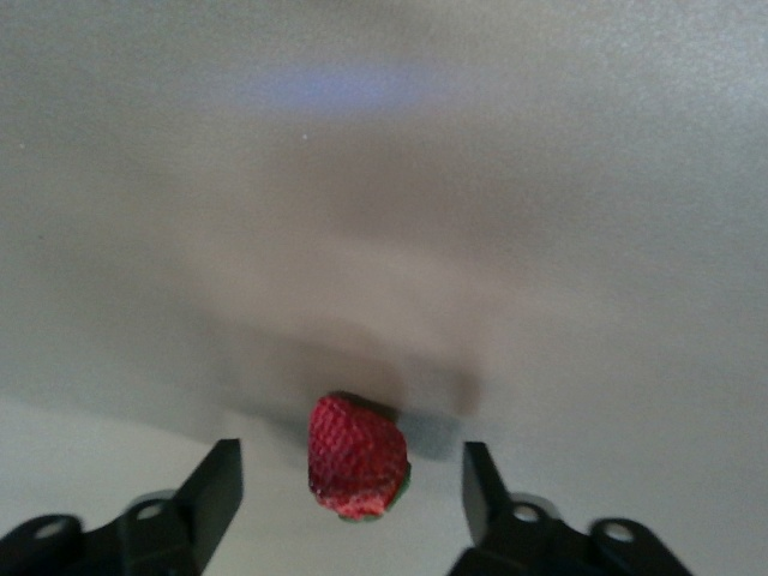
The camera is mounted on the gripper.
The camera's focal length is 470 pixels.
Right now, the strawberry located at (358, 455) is 0.026m from the gripper tips.
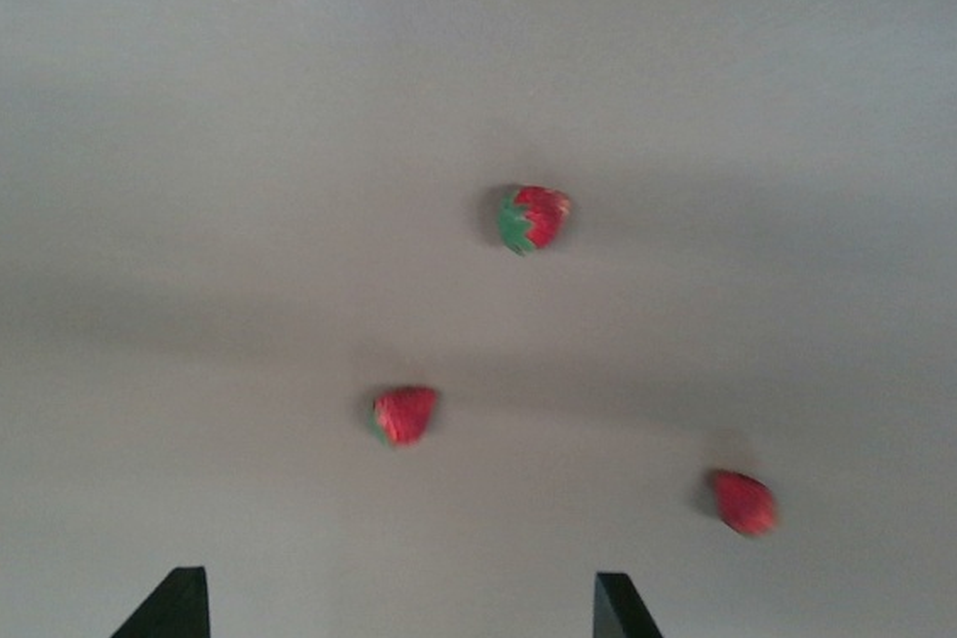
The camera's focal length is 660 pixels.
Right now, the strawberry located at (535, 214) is 0.190m from the gripper tips.
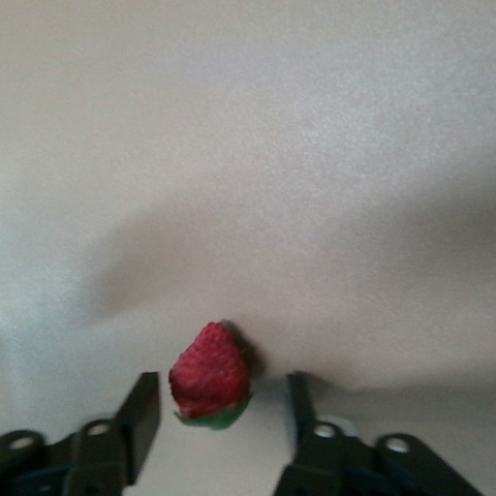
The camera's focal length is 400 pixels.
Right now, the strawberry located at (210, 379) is 0.017m from the gripper tips.
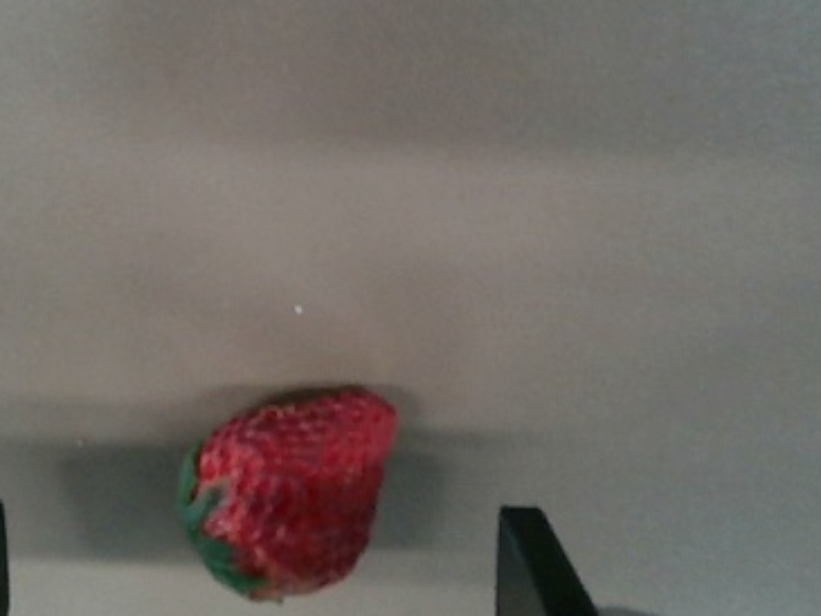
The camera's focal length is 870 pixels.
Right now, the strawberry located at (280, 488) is 0.029m from the gripper tips.
